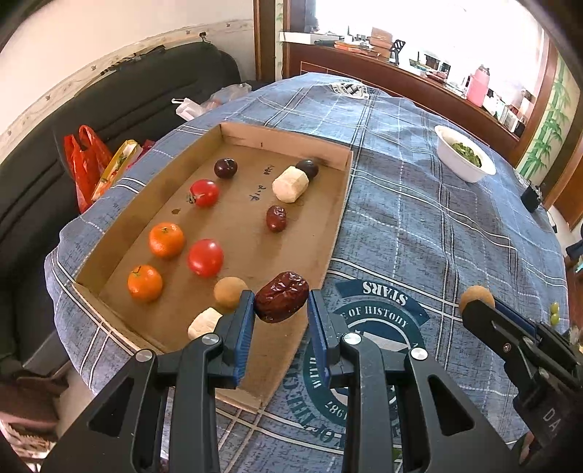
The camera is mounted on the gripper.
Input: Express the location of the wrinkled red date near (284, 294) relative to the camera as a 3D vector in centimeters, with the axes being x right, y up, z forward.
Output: 0.2, -2.9, 11.3
